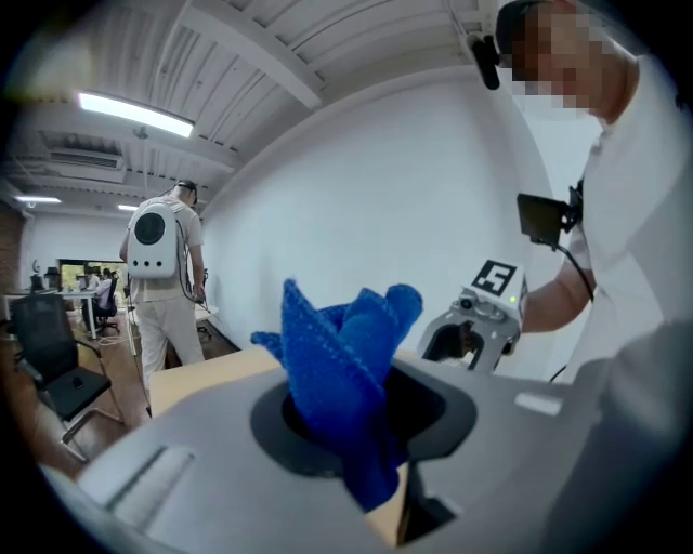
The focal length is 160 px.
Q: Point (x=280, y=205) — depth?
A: 53.6 inches
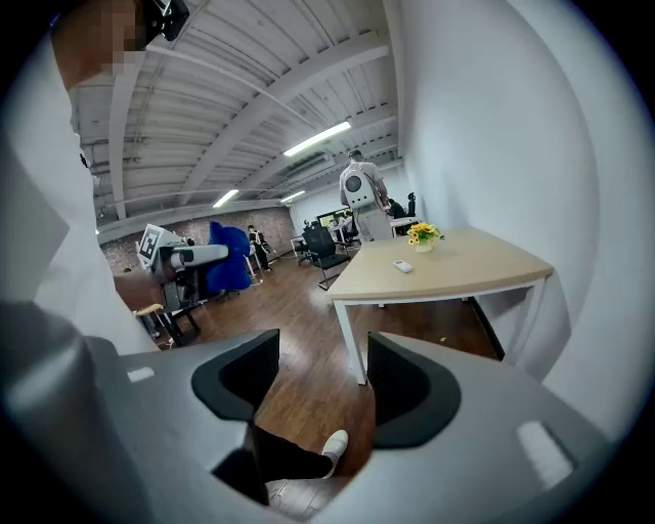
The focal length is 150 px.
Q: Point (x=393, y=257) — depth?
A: 35.1 inches
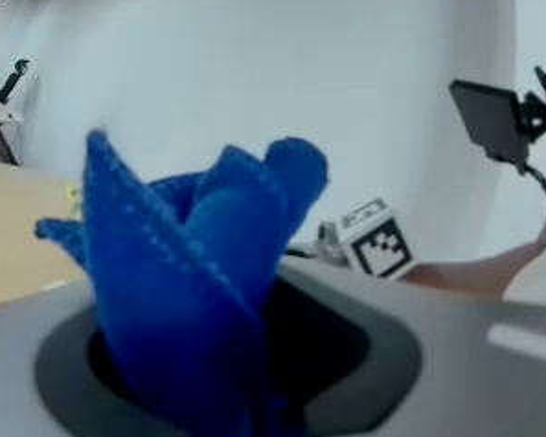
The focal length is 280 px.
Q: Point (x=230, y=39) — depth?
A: 40.5 inches
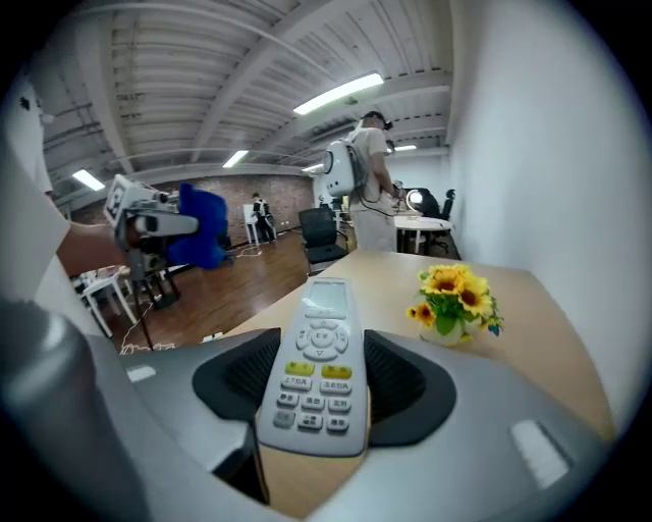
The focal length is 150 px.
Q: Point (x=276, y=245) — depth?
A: 156.6 inches
